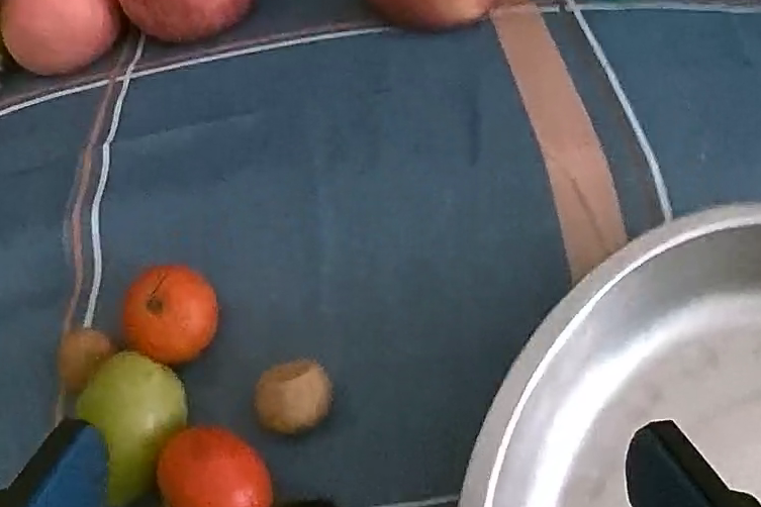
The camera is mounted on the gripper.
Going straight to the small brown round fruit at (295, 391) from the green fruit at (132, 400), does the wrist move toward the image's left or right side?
right
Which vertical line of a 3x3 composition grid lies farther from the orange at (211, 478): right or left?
right
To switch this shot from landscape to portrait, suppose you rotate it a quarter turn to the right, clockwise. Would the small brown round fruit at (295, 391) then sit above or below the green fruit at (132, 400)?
below
